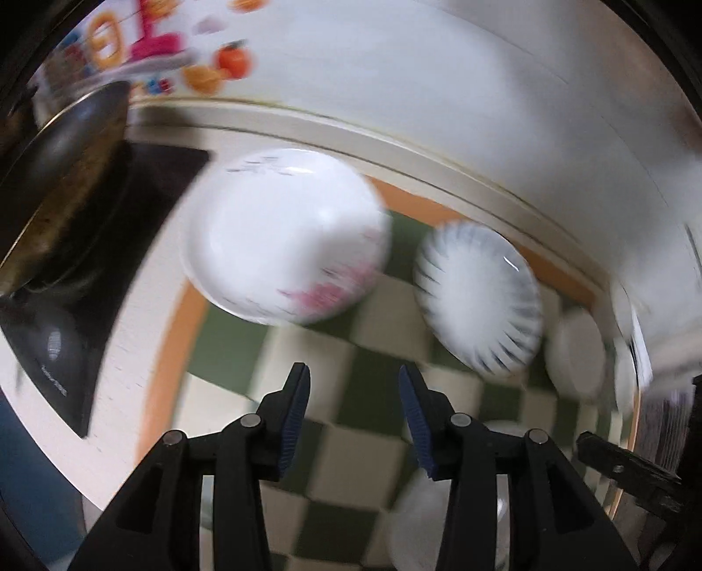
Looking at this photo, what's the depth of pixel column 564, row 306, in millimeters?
roughly 348 millimeters

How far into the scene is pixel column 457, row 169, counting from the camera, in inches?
roughly 13.2 inches

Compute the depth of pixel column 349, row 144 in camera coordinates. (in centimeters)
roughly 34.2 centimeters

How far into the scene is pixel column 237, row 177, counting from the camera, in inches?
roughly 11.3 inches

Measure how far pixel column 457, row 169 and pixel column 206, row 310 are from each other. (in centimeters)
roughly 37.0 centimeters

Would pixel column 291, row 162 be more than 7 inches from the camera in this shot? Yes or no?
yes

